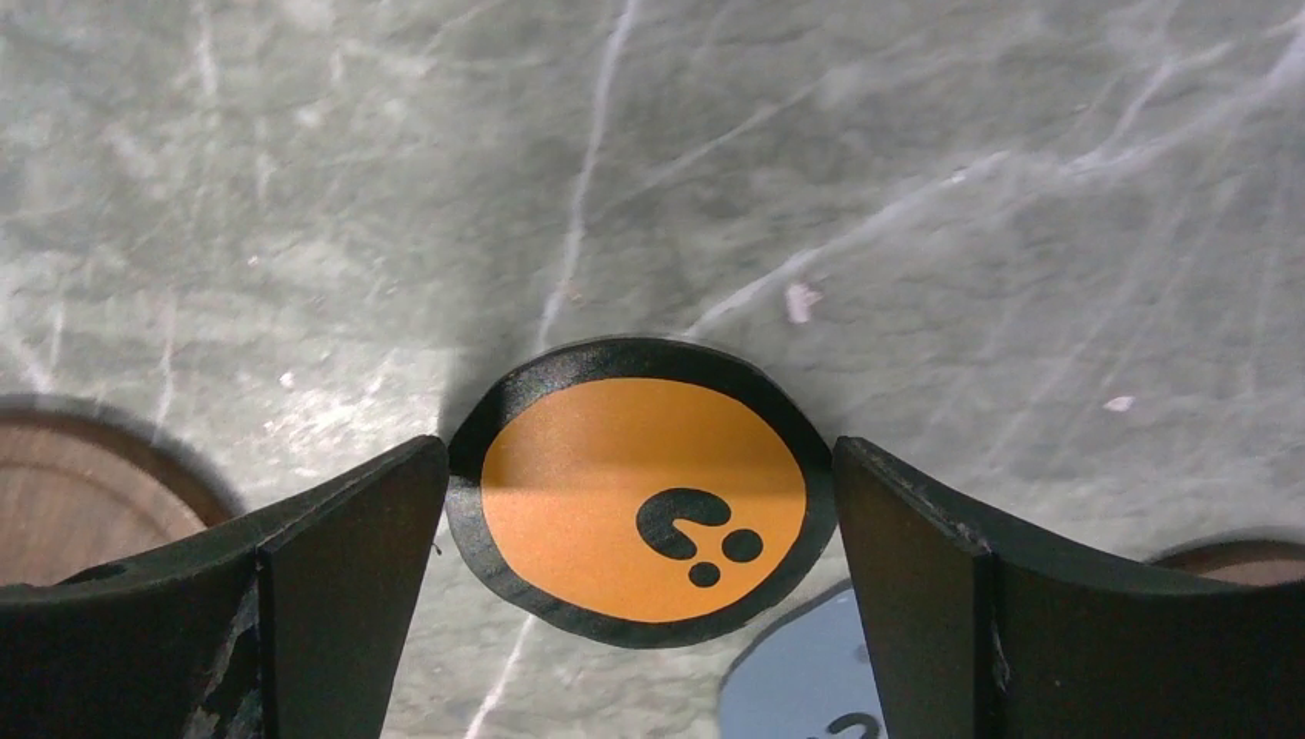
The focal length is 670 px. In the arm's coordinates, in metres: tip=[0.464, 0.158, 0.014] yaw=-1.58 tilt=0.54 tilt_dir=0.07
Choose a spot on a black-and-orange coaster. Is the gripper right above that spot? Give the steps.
Black-and-orange coaster: at (637, 462)
Going straight down, the gripper lands at: (639, 447)
Offset right in the picture ≈ -0.001 m
Offset up in the picture ≈ -0.004 m
Picture right, in the arm's axes = (cos(yaw), sin(yaw)) = (cos(-1.58), sin(-1.58)) = (-0.009, -1.000)
Picture up, in the arm's axes = (-sin(yaw), cos(yaw)) = (1.000, -0.009)
Move = offset right · picture right + offset up · picture up = -0.001 · (-0.009, -1.000) + (-0.004) · (1.000, -0.009) = (-0.004, 0.001) m
Target = tip + move = (0.464, 0.158) + (-0.004, 0.001) = (0.460, 0.159) m
Length of the move = √((-0.004)² + 0.001²) = 0.004 m
Lined up (within 0.02 m)? 0.004 < 0.02, so yes
